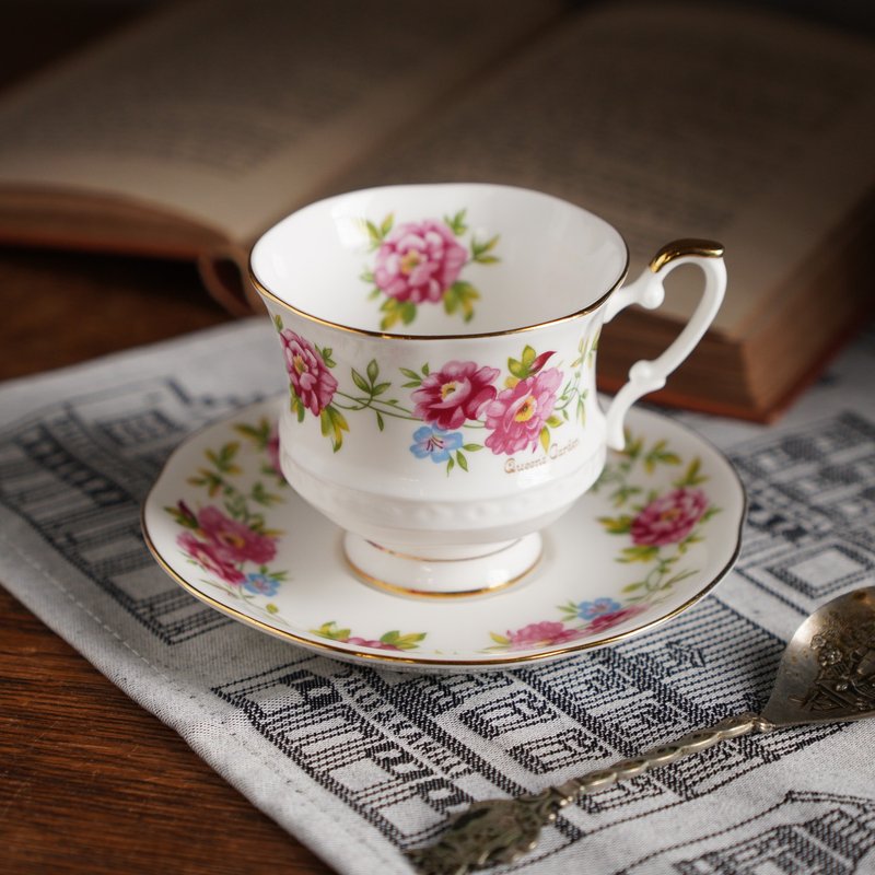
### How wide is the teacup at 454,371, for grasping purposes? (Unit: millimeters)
91

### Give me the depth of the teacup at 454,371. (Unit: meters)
0.384

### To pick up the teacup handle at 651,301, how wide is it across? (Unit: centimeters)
2.2

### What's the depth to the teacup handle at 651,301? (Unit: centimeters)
40.2

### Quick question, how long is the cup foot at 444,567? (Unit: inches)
1.6

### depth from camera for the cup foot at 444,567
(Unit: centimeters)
41.5

